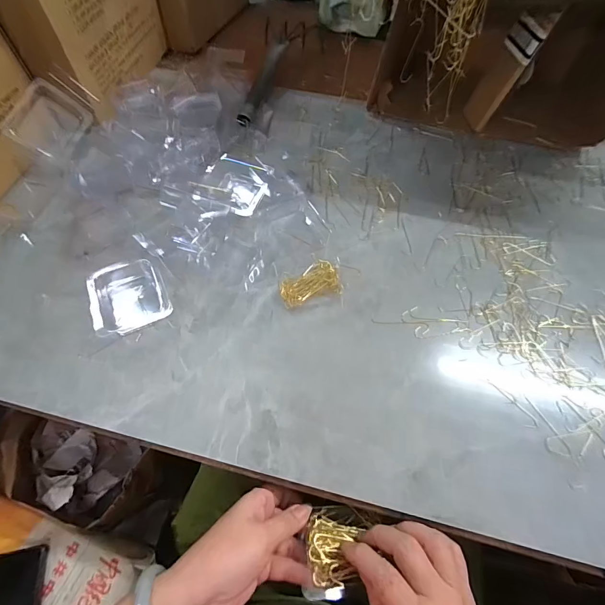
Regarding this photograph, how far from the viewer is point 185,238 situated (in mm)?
440

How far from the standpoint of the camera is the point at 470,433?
0.338 metres

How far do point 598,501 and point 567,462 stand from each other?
0.034 meters

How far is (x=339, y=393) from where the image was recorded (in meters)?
0.354

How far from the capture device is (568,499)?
1.018ft

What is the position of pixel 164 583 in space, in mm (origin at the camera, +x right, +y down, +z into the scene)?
(-98, 199, 253)

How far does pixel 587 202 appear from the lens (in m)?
0.505

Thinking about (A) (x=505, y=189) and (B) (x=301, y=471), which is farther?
(A) (x=505, y=189)

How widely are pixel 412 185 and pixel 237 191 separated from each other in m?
0.248

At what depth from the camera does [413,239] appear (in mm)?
458

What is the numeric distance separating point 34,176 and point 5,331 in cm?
25.6

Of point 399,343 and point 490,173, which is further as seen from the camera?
point 490,173

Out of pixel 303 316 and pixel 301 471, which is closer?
pixel 301 471

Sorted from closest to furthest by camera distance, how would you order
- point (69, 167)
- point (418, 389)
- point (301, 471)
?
point (301, 471) → point (418, 389) → point (69, 167)

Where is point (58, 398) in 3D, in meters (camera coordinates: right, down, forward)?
(-0.238, 0.094, 0.347)

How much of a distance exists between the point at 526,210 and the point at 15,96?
709 mm

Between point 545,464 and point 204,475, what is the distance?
40.2cm

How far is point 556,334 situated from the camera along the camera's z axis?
393 millimetres

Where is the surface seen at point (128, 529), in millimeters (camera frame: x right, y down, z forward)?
(-315, 411, 647)

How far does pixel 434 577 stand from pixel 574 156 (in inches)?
24.22

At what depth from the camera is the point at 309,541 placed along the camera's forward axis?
30.9cm

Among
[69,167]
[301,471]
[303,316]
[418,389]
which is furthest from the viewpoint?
[69,167]

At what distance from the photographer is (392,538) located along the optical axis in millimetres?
280
